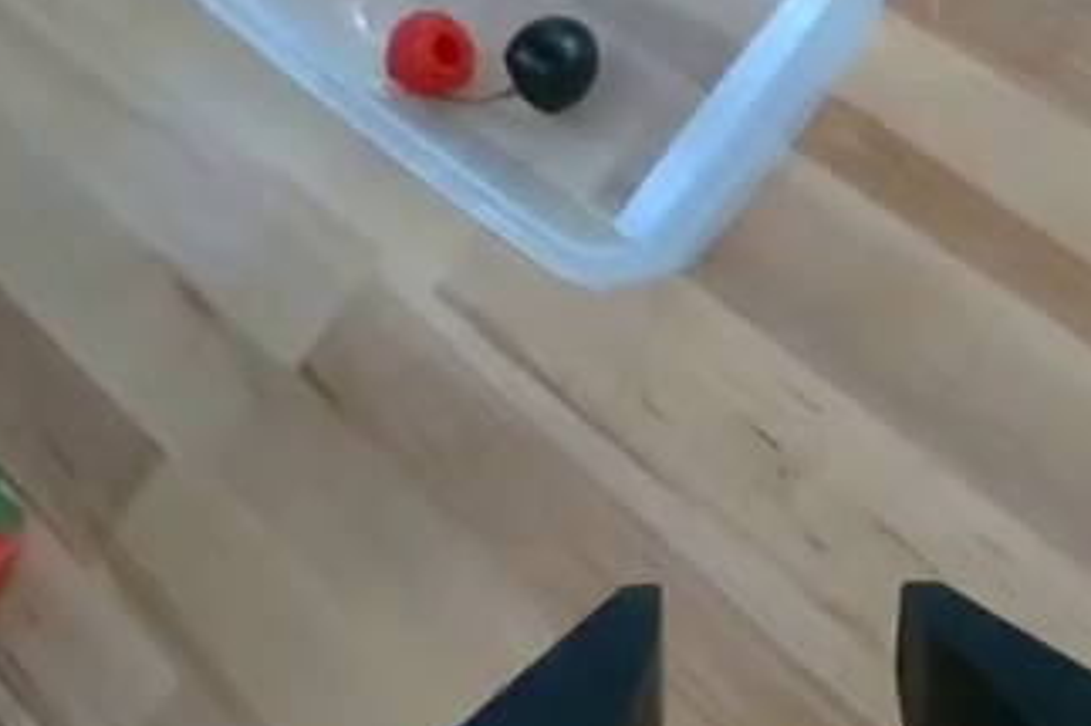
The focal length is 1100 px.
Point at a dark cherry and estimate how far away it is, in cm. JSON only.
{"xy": [552, 52], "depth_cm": 28.8}
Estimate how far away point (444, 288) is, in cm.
31.2
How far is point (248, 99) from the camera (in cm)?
34.4
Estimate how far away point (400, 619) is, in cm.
29.9
